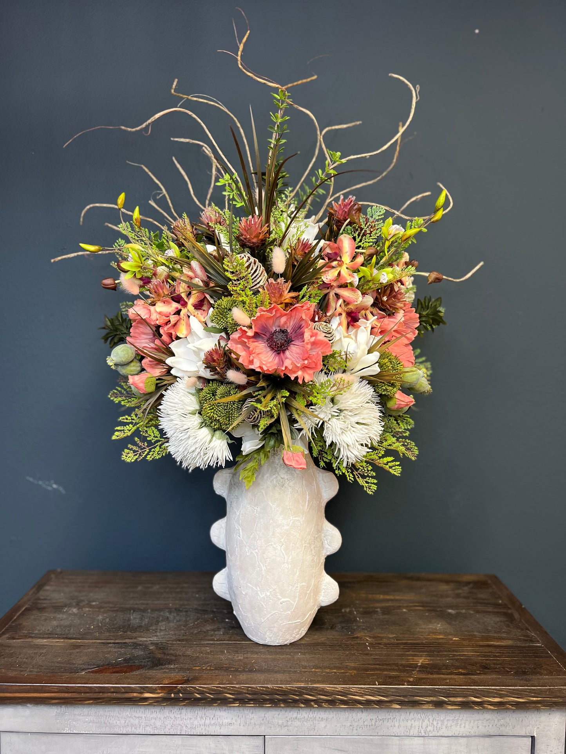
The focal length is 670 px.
[request] What's the minimum gripper opening that fits around the white ceramic vase at pixel <275, 549> (centimetres)?
[reply] 19.9cm
[request] What's the grasp width for the curly willow branch at pixel <157, 117> (centimetres)?
[reply] 1.1cm
[request] Let me know the length of the coral poppy flower at pixel <281, 342>. Report lengths in centimetres.
[reply] 14.3cm
[request] What is the length of the white ceramic vase at pixel <275, 549> at its widest or tallest, whichever is longer (centimetres)?
[reply] 30.3cm
